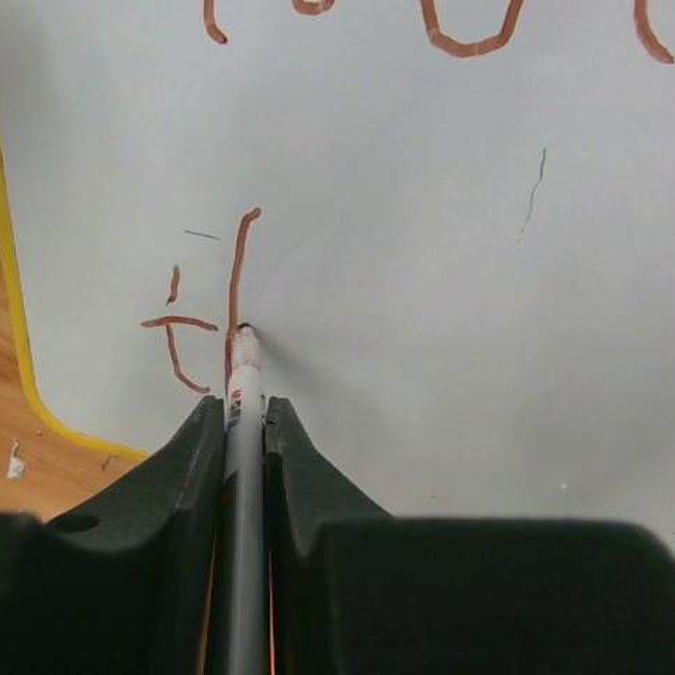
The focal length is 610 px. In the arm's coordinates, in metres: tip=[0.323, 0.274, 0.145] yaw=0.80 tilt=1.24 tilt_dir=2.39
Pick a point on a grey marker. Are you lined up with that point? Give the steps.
Grey marker: at (245, 380)
Going straight down, the gripper lands at: (250, 413)
Gap right in the image ~ -0.001 m
Gap up in the image ~ 0.009 m
Image right, in the arm's axes = (cos(yaw), sin(yaw)) = (cos(0.80), sin(0.80)) = (0.697, 0.717)
Image up, in the arm's axes = (-sin(yaw), cos(yaw)) = (-0.717, 0.697)
Move = gap right * image right + gap up * image up = -0.001 * (0.697, 0.717) + 0.009 * (-0.717, 0.697) = (-0.007, 0.006) m
New position = tip + move = (0.323, 0.274) + (-0.007, 0.006) = (0.316, 0.280) m
Distance to move = sqrt((-0.007)**2 + 0.006**2) = 0.009 m
Lined up (within 0.02 m)? 0.009 < 0.02, so yes
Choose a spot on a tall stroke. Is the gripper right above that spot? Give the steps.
Tall stroke: at (234, 293)
Going straight down, the gripper lands at: (250, 413)
Gap right in the image ~ -0.008 m
Gap up in the image ~ 0.044 m
Image right, in the arm's axes = (cos(yaw), sin(yaw)) = (cos(0.80), sin(0.80)) = (0.697, 0.717)
Image up, in the arm's axes = (-sin(yaw), cos(yaw)) = (-0.717, 0.697)
Move = gap right * image right + gap up * image up = -0.008 * (0.697, 0.717) + 0.044 * (-0.717, 0.697) = (-0.037, 0.025) m
New position = tip + move = (0.323, 0.274) + (-0.037, 0.025) = (0.286, 0.299) m
Distance to move = sqrt((-0.037)**2 + 0.025**2) = 0.045 m
Lined up (within 0.02 m)? 0.045 >= 0.02, so no
